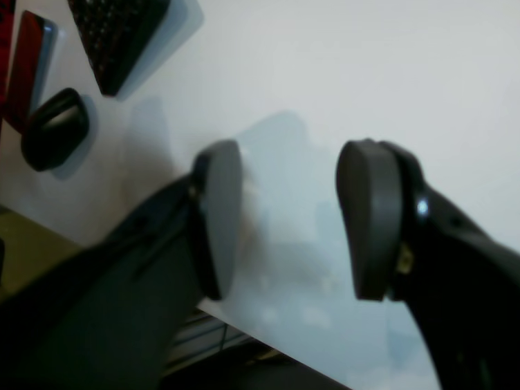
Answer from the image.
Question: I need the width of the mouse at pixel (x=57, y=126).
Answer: Looks like 6 cm.

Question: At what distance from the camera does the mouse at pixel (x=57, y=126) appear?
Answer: Approximately 39 cm.

